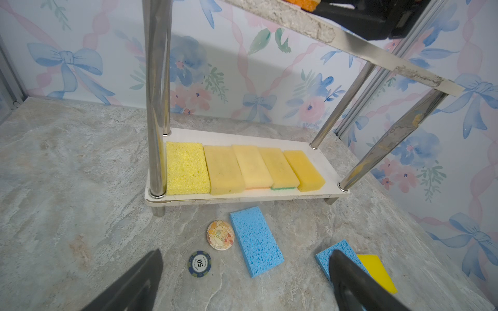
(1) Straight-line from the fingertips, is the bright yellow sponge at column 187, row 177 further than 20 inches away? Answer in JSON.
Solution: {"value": false}
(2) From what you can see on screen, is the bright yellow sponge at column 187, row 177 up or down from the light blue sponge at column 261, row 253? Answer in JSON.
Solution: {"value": "up"}
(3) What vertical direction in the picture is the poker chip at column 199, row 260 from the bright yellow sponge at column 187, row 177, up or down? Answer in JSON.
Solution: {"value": "down"}
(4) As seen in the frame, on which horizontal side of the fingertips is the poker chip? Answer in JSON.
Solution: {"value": "left"}
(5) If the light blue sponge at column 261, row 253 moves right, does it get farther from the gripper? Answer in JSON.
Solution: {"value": true}
